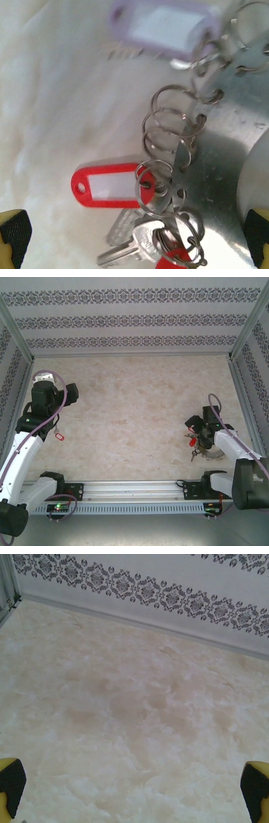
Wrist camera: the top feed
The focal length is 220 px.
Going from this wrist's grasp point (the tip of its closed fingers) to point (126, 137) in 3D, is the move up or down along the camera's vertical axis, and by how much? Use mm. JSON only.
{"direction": "up", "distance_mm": 35}

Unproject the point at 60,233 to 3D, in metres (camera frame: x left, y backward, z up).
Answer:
(0.045, -0.134, -0.061)

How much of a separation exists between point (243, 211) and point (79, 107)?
0.09 metres

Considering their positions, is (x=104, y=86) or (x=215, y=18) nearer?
(x=215, y=18)

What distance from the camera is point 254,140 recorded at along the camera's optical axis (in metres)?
0.09

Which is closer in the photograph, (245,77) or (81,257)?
(245,77)

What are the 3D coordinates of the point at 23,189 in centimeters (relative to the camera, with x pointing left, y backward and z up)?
(7.0, -13.9, -3.5)

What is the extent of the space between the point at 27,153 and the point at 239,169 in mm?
116

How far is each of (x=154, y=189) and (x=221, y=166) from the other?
3.3cm

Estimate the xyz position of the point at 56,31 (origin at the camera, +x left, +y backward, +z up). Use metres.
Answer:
(0.039, -0.112, 0.052)

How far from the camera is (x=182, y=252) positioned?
0.10 m

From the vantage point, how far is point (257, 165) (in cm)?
8.7

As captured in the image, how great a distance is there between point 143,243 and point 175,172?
4.3 cm

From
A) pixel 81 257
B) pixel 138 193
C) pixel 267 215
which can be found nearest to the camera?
pixel 267 215

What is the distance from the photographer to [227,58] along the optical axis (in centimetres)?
8.6

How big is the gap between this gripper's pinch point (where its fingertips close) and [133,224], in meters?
0.02

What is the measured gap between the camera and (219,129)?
0.09 metres

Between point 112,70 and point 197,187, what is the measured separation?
0.07 metres

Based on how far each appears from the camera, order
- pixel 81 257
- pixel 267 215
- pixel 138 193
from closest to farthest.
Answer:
pixel 267 215 → pixel 138 193 → pixel 81 257

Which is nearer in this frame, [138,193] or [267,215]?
[267,215]

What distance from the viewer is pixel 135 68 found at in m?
0.10

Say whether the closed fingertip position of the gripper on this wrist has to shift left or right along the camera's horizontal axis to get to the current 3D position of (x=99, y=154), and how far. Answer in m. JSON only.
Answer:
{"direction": "left", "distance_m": 0.020}

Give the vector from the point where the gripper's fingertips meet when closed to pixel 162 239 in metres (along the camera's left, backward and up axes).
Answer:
(-0.012, -0.014, -0.015)

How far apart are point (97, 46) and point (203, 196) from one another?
0.09m

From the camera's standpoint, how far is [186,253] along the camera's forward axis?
10.3 cm

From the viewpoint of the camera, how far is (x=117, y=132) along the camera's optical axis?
10.9 cm

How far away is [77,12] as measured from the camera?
0.347 ft
